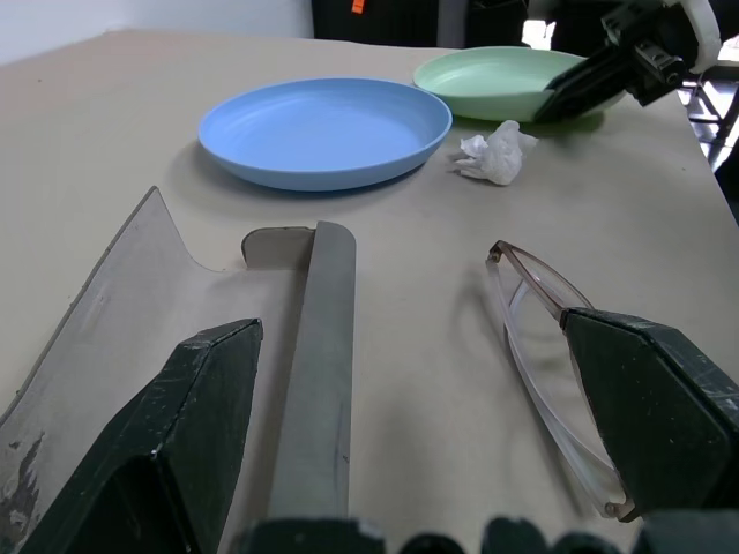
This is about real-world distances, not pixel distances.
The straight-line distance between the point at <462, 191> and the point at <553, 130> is 13 cm.
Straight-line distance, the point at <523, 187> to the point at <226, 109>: 25 cm.
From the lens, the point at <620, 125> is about 38 cm away.
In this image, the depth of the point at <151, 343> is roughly 18 cm.
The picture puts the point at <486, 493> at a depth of 15 cm.
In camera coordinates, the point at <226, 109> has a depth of 38 cm.
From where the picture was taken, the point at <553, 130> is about 37 cm away.
